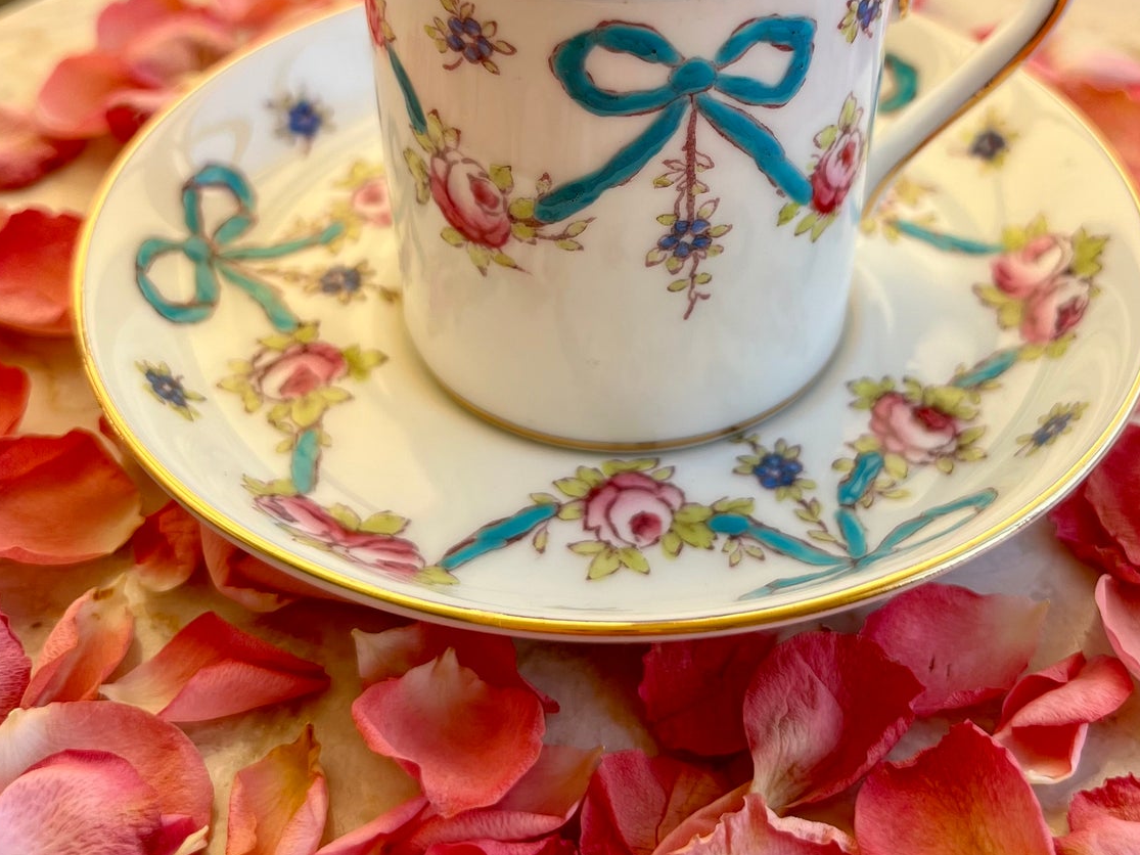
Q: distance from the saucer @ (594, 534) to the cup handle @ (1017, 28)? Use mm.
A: 70 millimeters.
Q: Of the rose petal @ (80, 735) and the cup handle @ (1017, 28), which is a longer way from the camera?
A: The cup handle.
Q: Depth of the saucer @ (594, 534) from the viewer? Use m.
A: 0.192 meters.
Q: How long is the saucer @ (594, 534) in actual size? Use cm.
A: 11.0 centimeters.
